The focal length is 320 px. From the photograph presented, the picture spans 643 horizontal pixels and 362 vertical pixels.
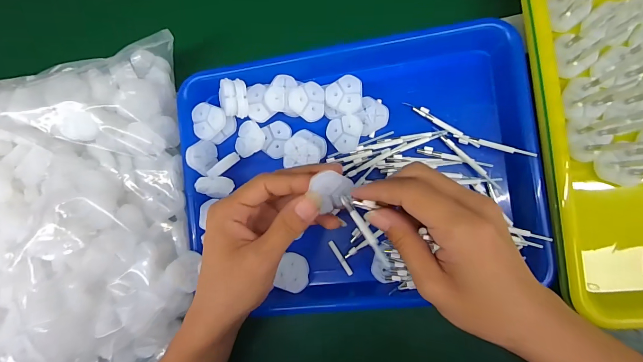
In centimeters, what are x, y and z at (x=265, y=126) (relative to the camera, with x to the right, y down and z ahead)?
(-5.8, -5.6, 33.4)

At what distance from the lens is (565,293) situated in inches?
10.49

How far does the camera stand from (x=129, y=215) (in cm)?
29.9

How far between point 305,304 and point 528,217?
0.227 meters

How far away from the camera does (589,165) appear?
280mm

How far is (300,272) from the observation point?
0.315m

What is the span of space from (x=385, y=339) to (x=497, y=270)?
0.602 feet

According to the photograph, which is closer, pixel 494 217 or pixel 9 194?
pixel 494 217

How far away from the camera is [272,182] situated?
23.9 cm

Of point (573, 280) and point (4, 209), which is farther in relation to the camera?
point (4, 209)

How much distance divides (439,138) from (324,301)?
20.0 centimetres

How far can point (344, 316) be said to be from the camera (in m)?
0.334

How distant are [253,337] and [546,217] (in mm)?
311

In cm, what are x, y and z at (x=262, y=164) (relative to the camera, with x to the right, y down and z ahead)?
(-6.2, -1.8, 33.9)

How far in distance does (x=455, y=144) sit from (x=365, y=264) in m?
0.144

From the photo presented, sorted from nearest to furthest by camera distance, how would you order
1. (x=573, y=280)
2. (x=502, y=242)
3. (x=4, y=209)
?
(x=502, y=242) → (x=573, y=280) → (x=4, y=209)

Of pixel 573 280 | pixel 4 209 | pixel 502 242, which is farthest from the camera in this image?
pixel 4 209

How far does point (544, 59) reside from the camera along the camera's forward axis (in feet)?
0.882

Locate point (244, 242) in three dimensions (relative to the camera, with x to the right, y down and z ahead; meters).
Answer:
(-0.056, 0.045, 0.235)

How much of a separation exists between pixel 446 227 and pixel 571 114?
202 millimetres

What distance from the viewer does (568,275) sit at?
0.263 m

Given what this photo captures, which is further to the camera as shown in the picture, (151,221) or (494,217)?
(151,221)

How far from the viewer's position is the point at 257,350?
0.352 metres
